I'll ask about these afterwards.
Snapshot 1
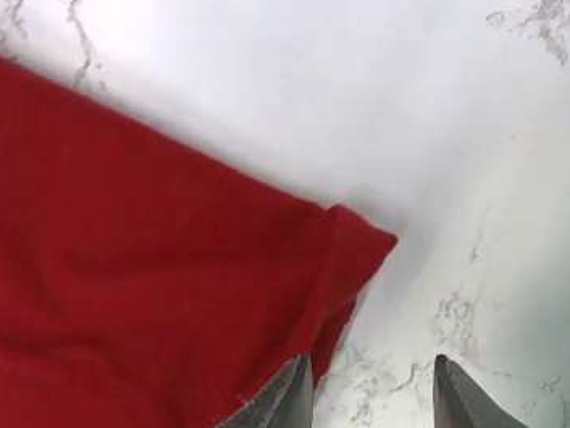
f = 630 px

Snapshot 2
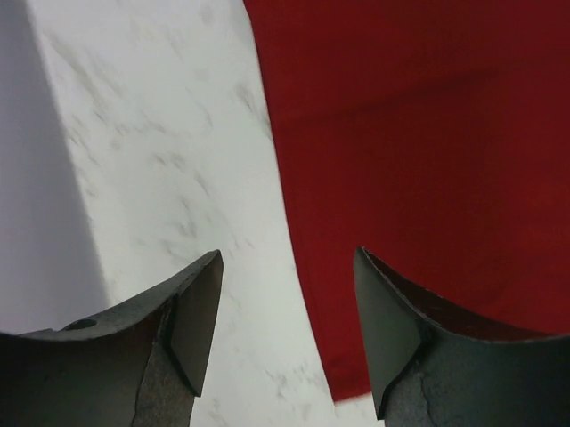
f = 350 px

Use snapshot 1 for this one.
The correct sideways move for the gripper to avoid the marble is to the left.
